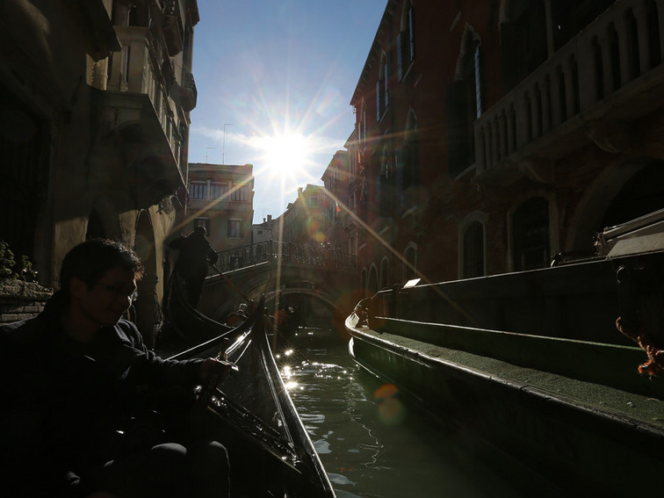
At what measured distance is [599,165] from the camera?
550cm

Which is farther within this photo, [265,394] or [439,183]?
[439,183]

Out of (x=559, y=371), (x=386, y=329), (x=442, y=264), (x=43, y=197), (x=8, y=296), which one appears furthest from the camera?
(x=442, y=264)

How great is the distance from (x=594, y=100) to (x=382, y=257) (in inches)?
420

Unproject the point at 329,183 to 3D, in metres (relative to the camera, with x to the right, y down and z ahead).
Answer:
(-0.15, -5.12, 35.06)

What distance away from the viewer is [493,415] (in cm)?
329

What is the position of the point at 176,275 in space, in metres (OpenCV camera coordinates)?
(-3.09, 0.54, 8.76)

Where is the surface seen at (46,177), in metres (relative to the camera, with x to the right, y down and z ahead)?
(-3.19, -0.78, 4.97)

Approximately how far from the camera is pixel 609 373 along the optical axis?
2345mm

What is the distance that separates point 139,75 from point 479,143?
555 cm

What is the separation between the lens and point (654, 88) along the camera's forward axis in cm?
432

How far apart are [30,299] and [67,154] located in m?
2.01

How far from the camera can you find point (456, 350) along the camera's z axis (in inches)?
175

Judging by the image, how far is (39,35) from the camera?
15.4 feet

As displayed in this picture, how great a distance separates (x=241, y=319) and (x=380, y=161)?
30.6 feet

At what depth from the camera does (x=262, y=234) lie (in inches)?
1804

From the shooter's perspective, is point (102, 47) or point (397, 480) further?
point (102, 47)

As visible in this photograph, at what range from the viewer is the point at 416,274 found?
11.5m

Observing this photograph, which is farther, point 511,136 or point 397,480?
point 511,136

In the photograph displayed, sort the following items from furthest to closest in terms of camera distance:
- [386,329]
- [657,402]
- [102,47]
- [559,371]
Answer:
[386,329], [102,47], [559,371], [657,402]

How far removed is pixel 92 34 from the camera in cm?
589

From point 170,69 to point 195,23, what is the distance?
5.57 meters

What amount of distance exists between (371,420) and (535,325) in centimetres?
239
